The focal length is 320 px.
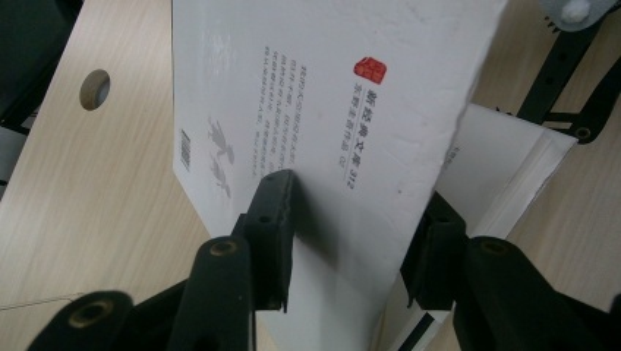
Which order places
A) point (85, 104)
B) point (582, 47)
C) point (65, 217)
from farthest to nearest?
point (85, 104) → point (65, 217) → point (582, 47)

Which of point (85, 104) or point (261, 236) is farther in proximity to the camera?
point (85, 104)

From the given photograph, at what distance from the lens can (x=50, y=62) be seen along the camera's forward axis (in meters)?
0.91

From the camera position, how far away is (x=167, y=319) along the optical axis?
0.06m

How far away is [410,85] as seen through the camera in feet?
0.23

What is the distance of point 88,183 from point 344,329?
34.7cm

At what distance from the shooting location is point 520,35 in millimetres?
215

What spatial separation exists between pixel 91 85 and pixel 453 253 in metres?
0.44

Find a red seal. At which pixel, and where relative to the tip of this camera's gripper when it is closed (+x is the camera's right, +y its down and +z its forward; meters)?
[369, 70], offset (0.004, -0.032, -0.035)

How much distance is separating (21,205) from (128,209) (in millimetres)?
175

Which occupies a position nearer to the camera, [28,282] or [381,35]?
[381,35]

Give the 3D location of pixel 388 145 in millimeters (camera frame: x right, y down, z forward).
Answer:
(19, -7, 76)

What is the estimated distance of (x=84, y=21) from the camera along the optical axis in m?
0.40

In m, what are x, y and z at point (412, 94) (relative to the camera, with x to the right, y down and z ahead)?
(0.023, -0.018, 0.070)

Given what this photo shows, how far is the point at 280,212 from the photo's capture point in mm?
82

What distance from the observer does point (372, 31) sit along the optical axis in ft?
0.25

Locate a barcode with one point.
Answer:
(185, 151)

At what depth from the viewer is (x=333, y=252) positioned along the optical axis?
97 millimetres

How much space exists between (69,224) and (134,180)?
0.10 meters
